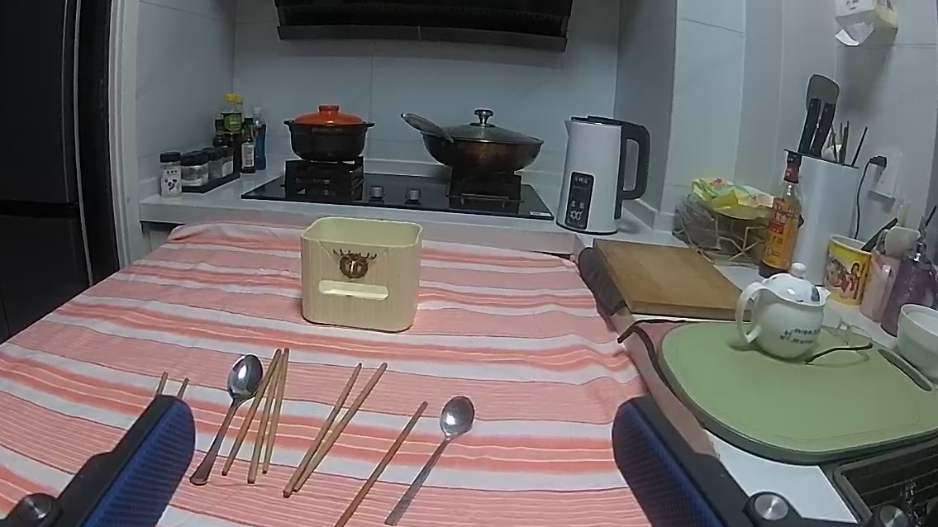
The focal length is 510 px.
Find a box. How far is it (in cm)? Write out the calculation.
Position in the image: (357, 267)
Endpoints: (302, 269), (418, 277)
Apparent size = √((418 - 302)² + (277 - 269)²) = 116 px
True size ≈ 16.2 cm
Depth = focal length × true size / apparent size = 510 × 16.2 / 116 = 71.2 cm
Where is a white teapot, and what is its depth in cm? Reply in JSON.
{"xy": [783, 323], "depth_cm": 45.9}
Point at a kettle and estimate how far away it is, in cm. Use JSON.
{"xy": [596, 192], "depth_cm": 101.1}
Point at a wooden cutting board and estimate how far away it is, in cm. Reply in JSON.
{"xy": [664, 282], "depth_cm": 71.2}
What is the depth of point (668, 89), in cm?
105.0
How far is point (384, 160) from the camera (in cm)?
164.8
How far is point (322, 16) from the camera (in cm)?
142.2
